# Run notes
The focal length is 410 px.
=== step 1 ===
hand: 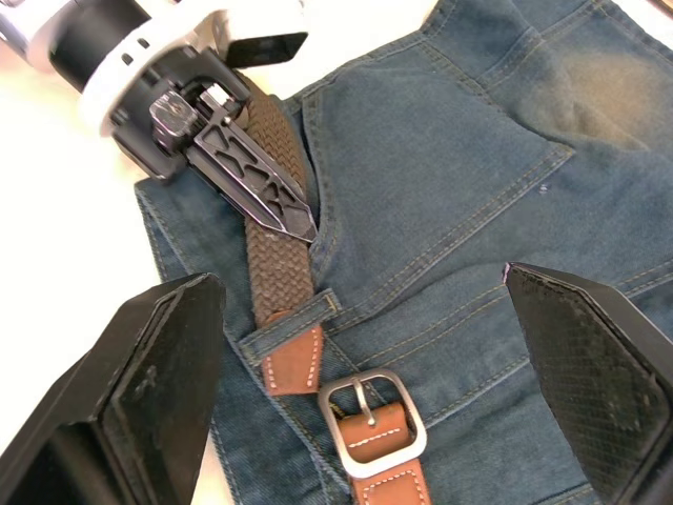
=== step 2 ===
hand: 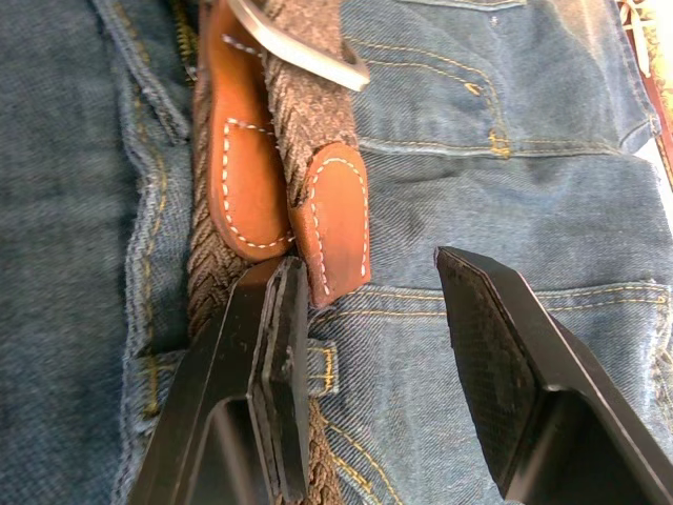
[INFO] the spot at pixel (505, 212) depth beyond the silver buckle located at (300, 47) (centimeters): 10.0
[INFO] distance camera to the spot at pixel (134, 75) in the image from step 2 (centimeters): 9.1
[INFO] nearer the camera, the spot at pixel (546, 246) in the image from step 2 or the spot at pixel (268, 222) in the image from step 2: spot at pixel (268, 222) in the image from step 2
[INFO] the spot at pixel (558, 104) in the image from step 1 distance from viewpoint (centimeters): 27.9
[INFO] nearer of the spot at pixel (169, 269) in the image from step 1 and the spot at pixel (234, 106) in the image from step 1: spot at pixel (234, 106) in the image from step 1
